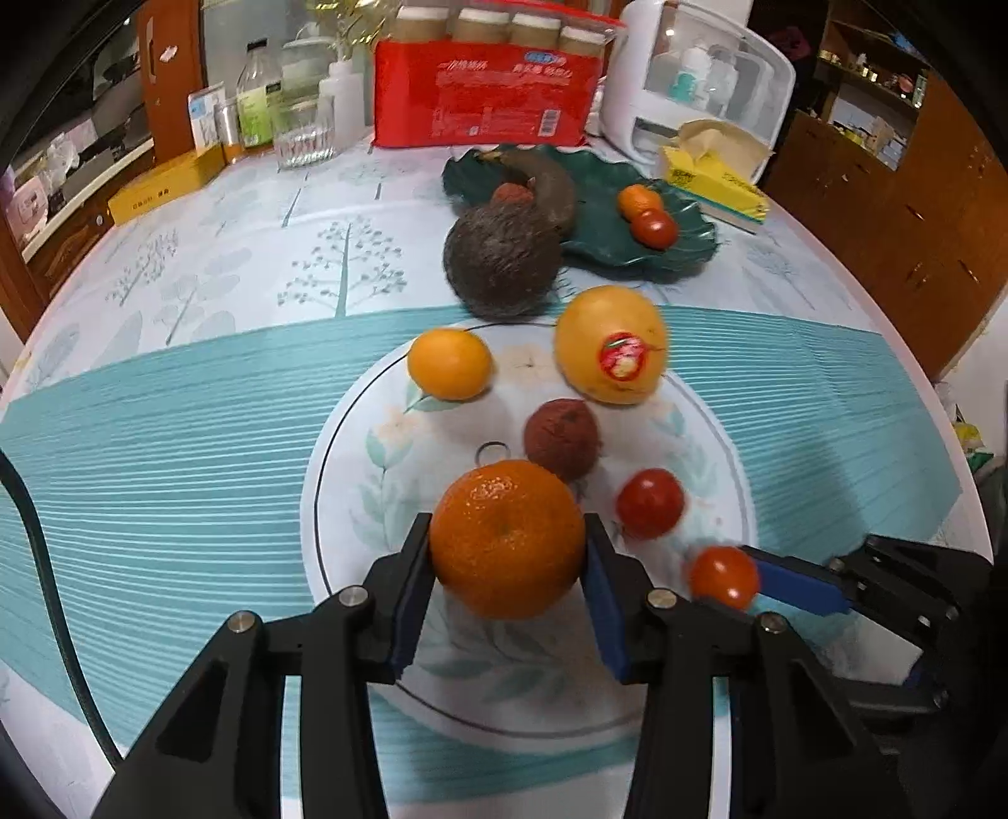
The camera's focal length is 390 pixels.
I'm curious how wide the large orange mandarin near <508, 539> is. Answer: 1.7 in
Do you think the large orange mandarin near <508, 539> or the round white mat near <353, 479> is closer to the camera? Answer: the large orange mandarin
